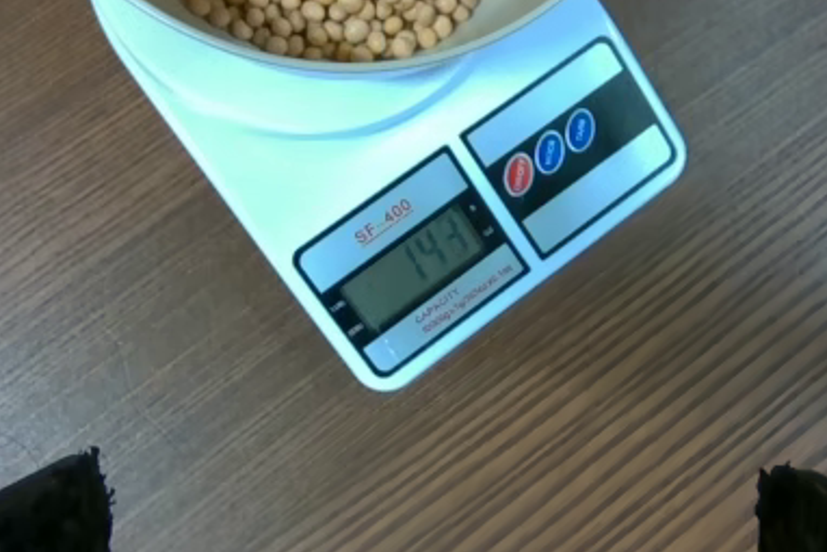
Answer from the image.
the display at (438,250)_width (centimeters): 1.9
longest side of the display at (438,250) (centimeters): 5.1
